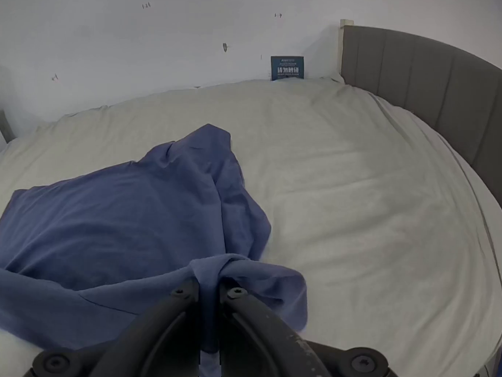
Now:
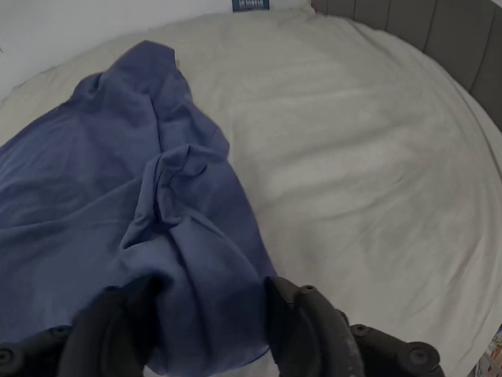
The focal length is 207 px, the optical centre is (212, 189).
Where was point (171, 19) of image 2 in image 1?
[216, 80]
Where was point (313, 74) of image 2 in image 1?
[336, 165]
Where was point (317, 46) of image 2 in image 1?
[343, 132]
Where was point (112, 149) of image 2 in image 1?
[184, 217]
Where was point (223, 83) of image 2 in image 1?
[267, 172]
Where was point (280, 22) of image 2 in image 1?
[314, 99]
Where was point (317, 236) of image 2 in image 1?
[321, 294]
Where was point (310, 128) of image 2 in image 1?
[327, 217]
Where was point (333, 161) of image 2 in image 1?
[339, 244]
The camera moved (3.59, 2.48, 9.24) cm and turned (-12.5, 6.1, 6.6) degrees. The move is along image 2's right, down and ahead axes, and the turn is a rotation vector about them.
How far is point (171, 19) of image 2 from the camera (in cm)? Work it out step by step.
In image 1: (216, 80)
Lens distortion: too large to triangulate
Estimated depth: about 71.1 cm
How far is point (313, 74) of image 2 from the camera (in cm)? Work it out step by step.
In image 1: (336, 165)
Lens distortion: too large to triangulate
Estimated depth: about 24.8 cm
